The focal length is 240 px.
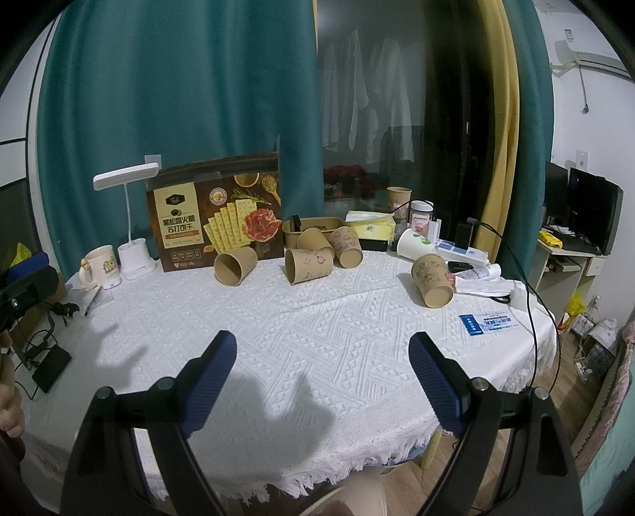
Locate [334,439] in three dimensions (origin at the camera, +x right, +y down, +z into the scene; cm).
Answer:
(1.5, 18.7, 21.4)

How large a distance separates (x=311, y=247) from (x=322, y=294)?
5.16 inches

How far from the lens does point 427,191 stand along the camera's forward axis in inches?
47.71

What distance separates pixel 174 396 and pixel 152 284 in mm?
566

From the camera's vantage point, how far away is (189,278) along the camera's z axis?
1.738 feet

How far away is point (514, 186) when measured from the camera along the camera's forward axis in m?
0.75

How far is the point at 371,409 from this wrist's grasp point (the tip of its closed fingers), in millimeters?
187

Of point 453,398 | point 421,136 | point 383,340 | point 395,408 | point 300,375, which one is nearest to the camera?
point 453,398

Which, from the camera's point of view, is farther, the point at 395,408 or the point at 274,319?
the point at 274,319

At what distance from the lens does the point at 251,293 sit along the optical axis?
477mm

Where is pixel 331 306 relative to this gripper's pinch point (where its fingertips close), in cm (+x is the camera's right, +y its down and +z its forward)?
(1.9, 3.7, 30.6)

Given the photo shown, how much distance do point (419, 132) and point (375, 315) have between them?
1229 millimetres

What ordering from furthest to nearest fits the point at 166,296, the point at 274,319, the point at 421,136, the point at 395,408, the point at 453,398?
the point at 421,136
the point at 166,296
the point at 274,319
the point at 395,408
the point at 453,398

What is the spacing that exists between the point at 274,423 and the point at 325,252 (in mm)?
351

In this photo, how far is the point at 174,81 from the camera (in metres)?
0.42

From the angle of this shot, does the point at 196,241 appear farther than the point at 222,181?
Yes

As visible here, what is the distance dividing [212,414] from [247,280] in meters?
0.33

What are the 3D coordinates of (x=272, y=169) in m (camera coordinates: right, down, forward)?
(-0.112, -0.223, 0.528)

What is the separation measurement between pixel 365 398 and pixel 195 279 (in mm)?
457

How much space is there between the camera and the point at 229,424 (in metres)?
0.23

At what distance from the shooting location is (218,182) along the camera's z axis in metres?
0.50

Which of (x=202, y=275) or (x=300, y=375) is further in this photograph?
(x=202, y=275)

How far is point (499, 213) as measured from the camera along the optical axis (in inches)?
32.05

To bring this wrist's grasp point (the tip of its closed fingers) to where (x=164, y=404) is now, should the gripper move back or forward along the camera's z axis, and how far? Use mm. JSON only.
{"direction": "back", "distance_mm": 72}

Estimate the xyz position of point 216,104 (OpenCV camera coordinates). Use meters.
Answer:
(-0.280, -0.437, 0.509)

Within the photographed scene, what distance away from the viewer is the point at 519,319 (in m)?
0.35

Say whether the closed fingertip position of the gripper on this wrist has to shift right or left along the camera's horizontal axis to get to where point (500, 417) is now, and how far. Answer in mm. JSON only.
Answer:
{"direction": "right", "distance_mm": 55}
